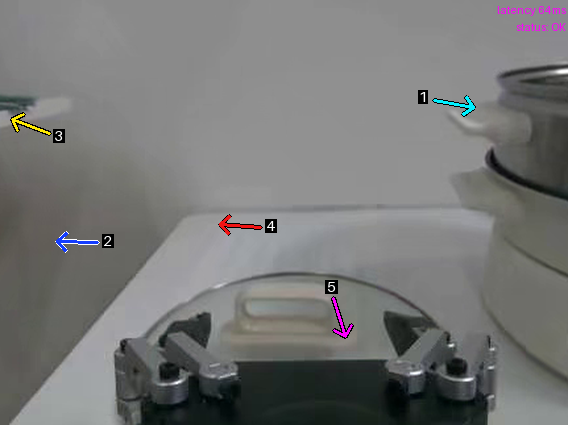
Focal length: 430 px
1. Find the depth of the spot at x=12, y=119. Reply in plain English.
It's about 48 cm away.
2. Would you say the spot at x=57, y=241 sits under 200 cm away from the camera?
Yes.
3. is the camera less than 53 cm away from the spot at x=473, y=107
Yes.
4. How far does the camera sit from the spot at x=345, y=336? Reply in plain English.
It's 36 cm away.
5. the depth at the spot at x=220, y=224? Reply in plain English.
Close to 68 cm.
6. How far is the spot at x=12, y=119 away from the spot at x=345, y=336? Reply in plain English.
Around 43 cm.
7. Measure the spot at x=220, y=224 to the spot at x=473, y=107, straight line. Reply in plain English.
Roughly 42 cm.
